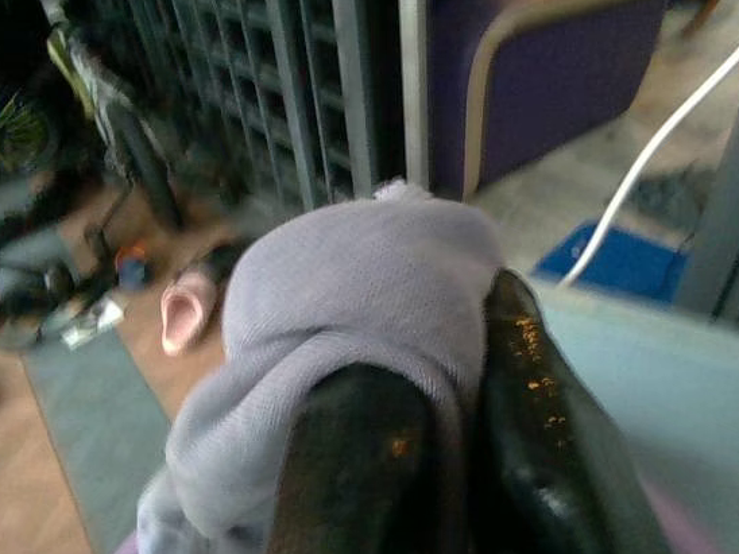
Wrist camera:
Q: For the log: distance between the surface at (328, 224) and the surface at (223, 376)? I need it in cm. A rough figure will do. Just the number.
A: 3
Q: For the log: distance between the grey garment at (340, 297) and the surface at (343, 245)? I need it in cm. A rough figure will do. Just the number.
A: 1
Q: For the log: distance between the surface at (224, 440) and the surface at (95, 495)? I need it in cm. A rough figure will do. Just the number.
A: 100
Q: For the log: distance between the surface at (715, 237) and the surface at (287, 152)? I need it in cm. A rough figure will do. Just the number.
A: 95
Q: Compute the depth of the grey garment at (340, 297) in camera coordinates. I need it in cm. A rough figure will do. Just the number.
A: 7
